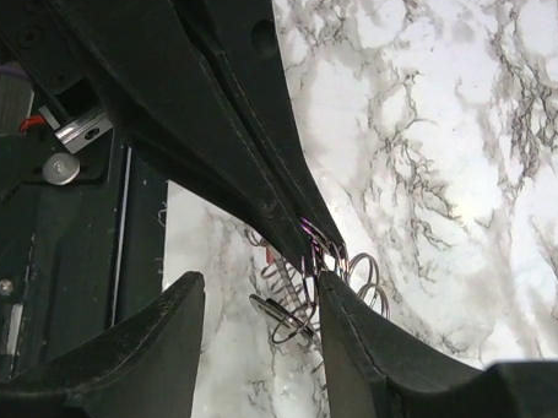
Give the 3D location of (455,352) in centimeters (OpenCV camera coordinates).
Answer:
(12.3, 10.0, 33.1)

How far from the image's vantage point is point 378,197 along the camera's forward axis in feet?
1.261

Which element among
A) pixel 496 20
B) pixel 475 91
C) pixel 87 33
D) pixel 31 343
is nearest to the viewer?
pixel 87 33

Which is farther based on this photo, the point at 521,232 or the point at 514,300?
the point at 521,232

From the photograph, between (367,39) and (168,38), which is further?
(367,39)

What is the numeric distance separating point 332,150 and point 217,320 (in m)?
0.168

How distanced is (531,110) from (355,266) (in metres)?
0.219

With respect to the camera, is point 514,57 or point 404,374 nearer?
point 404,374

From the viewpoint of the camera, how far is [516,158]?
15.73 inches

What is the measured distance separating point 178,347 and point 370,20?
1.417 ft

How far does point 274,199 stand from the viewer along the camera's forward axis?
145mm

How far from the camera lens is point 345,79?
437 mm

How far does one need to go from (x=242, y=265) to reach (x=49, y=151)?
0.613 feet

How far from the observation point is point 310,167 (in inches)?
15.62

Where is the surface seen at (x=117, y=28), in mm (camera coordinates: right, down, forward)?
(-33, -37, 98)

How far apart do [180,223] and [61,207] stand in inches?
3.79

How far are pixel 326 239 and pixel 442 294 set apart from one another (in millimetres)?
223

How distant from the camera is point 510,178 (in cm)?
39.2

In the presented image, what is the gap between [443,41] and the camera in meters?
0.457

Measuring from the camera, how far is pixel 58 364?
81mm

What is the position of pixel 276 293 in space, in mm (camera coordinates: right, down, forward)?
(-2, 62, 351)

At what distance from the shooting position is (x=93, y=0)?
0.092 metres

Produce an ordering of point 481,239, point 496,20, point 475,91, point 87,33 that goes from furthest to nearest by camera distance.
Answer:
point 496,20 > point 475,91 > point 481,239 > point 87,33
